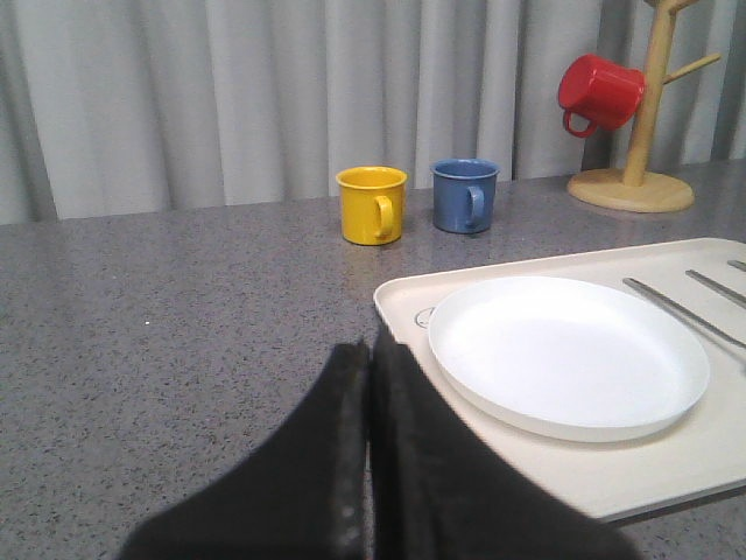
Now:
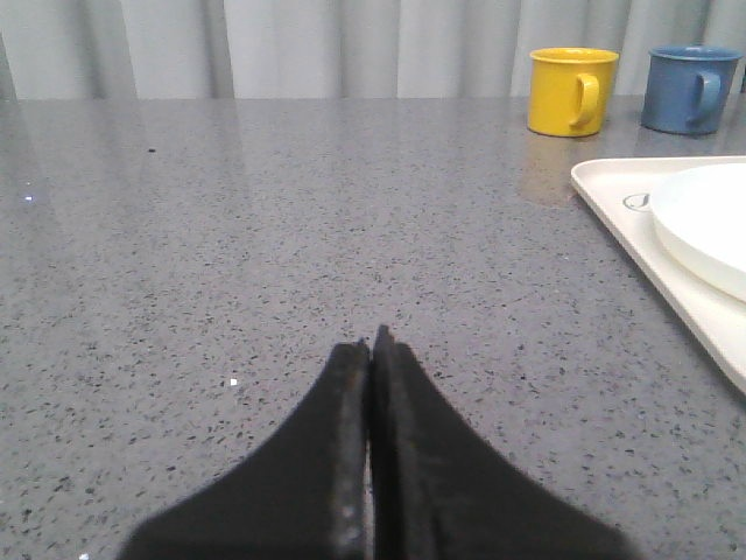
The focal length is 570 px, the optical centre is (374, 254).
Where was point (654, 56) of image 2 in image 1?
[435, 174]
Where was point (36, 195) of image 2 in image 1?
out of view
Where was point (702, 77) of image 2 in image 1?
[470, 192]
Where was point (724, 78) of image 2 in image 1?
[487, 192]
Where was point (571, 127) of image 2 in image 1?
[377, 238]
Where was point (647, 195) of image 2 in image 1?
[433, 309]
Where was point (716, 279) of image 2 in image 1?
[472, 401]
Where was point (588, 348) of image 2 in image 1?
hidden
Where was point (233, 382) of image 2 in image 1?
out of view
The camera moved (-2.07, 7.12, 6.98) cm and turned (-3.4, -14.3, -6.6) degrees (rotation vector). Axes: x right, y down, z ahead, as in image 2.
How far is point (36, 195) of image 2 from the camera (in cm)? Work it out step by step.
Same point in image 1: out of view, so can't triangulate
Depth by eye ~ 41.8 cm
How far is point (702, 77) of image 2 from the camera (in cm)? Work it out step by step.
Same point in image 1: (470, 192)
Lens distortion: small
With the camera's turn undone = (470, 192) rotated by (3.4, 14.3, 6.6) degrees = (637, 172)
Disparity in y = 172 - 77 = 95 px
Pixels from centre = 172 - 254 = -82 px
Depth = (focal length * move down - pixels from centre * move ahead) / disparity = (570 * 7.12 - (-82) * 6.98) / 95 = (4058.4 - (-572.36)) / 95 = 4630.76 / 95 = 48.7 cm
